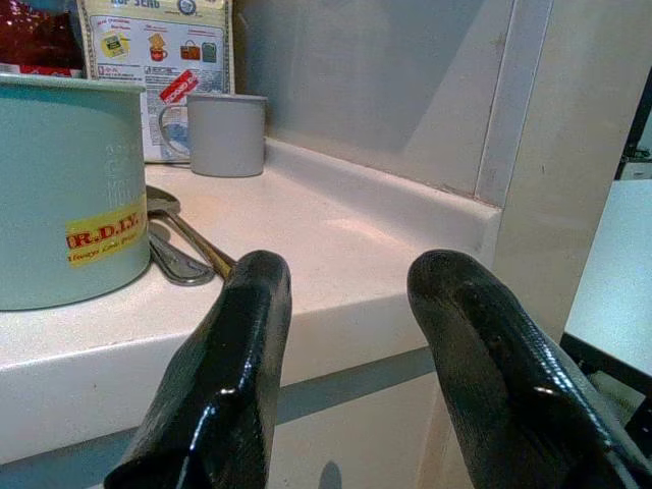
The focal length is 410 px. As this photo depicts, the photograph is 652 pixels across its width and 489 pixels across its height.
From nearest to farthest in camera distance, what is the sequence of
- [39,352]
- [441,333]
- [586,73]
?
[441,333], [39,352], [586,73]

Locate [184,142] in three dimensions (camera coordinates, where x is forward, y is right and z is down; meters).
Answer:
(0.472, -0.160, -0.110)

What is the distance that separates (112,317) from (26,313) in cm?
3.1

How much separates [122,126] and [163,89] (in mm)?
311

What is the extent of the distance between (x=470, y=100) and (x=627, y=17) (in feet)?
0.262

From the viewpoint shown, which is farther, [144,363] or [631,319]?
[631,319]

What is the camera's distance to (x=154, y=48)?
42.9 cm

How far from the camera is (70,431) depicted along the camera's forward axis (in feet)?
0.468

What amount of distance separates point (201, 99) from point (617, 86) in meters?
0.335

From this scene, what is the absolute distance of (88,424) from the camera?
14.5 cm

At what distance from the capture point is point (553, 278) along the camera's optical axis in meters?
0.258

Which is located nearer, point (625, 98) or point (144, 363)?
point (144, 363)

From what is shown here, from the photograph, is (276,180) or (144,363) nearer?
(144,363)

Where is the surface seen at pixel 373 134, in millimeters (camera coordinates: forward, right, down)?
(305, 36, -76)

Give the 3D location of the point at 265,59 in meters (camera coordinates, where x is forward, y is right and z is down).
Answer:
(0.465, -0.067, -0.201)

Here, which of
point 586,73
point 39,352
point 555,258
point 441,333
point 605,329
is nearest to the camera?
point 441,333

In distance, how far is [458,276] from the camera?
84mm

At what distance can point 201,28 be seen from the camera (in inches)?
17.24

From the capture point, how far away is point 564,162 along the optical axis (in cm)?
22.2

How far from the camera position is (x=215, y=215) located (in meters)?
0.303

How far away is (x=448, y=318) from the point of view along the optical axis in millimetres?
82

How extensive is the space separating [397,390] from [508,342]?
191 mm

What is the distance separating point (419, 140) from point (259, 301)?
21.2 centimetres
